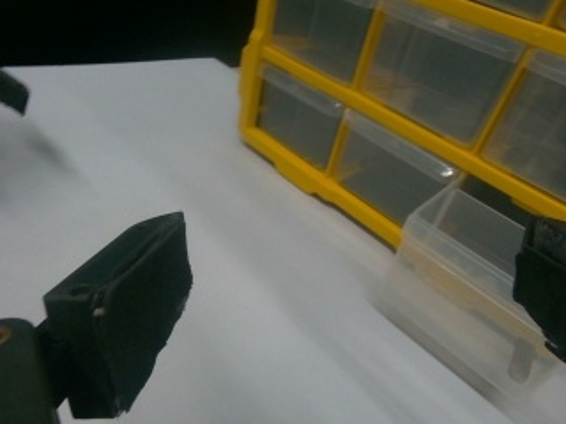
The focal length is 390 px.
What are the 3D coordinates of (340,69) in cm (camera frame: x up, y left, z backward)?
(13.1, -5.3, -34.9)

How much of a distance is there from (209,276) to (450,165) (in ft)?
0.683

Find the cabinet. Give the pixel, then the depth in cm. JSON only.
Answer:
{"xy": [485, 98], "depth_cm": 26.7}

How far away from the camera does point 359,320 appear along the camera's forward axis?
0.293 m

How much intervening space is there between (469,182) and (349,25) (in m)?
0.169

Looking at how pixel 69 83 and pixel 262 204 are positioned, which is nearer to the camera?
pixel 262 204

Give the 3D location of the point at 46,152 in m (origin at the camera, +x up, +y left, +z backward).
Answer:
(0.057, 0.227, -0.388)

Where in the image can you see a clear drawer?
(469, 292)

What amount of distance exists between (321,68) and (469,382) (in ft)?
0.965

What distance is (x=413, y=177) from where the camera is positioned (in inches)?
12.88

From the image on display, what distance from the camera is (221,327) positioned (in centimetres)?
26.8

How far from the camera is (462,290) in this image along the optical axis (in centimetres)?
22.7

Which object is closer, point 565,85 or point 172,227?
point 172,227

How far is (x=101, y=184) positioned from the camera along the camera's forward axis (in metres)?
0.365

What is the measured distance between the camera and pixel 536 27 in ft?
0.749

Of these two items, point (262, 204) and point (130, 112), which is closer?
point (262, 204)

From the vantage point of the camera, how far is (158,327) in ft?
0.256

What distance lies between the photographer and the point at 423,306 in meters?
0.254
